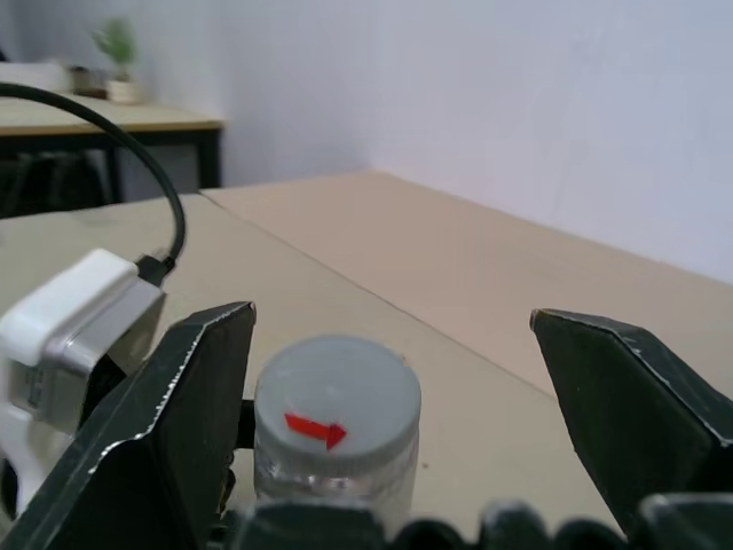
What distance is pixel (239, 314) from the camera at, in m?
0.093 meters
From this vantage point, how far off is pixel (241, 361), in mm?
93 millimeters
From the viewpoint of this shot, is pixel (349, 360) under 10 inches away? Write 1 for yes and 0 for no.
1
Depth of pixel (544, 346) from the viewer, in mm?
96 millimeters
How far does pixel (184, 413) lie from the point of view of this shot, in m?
0.064 meters
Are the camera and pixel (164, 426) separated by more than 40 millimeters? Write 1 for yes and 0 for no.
1
